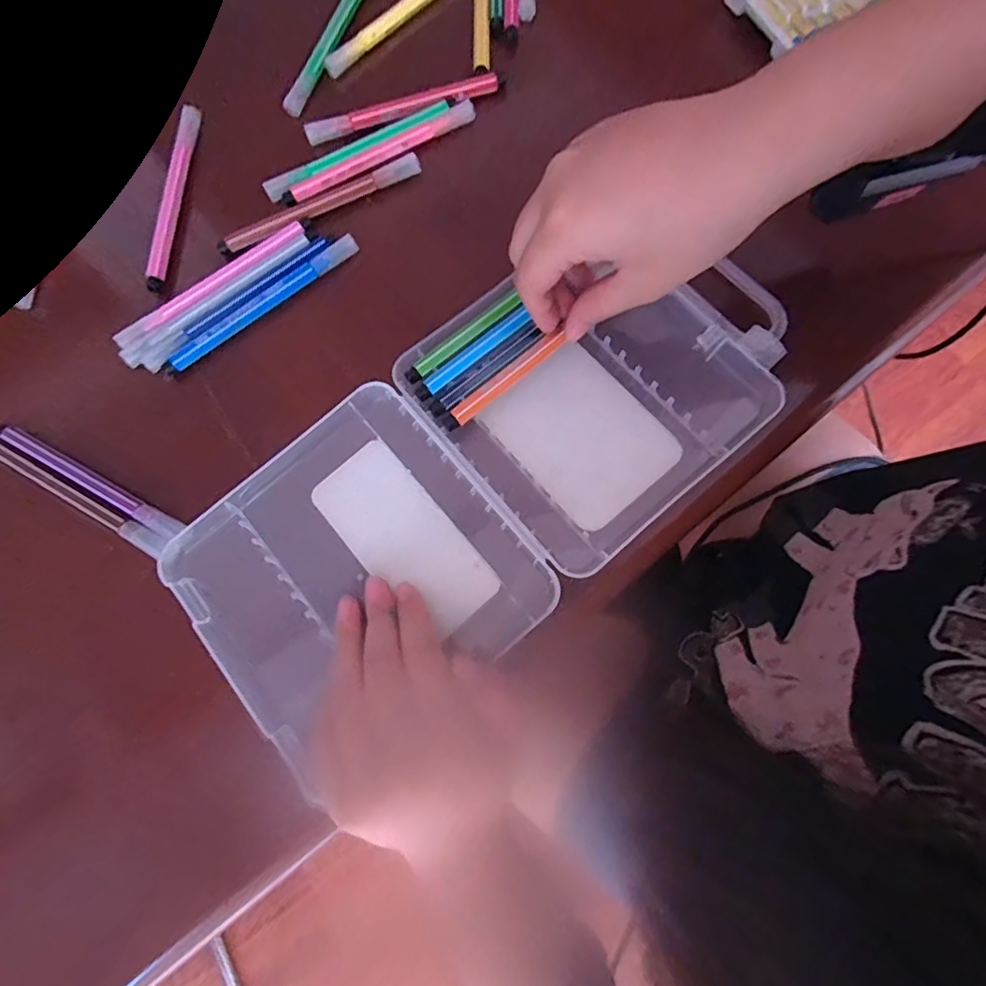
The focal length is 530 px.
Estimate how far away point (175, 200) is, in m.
0.34
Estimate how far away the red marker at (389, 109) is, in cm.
34.6
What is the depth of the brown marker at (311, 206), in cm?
32.8
